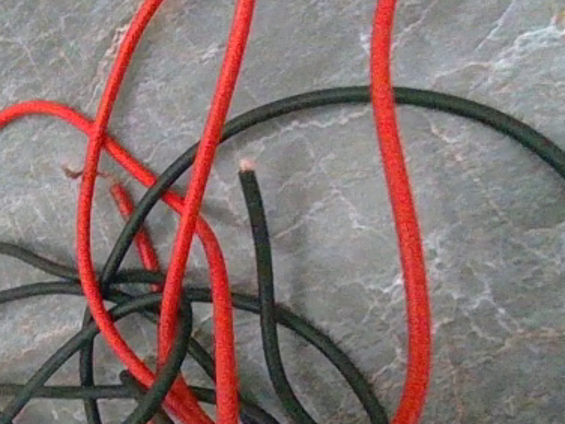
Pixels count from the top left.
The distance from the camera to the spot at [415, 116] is 0.116 metres.
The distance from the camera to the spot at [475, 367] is 0.112 metres.
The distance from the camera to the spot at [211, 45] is 0.132 metres.
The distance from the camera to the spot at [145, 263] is 0.137 metres.
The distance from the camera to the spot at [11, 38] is 0.155 metres.
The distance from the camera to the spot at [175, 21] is 0.136 metres.
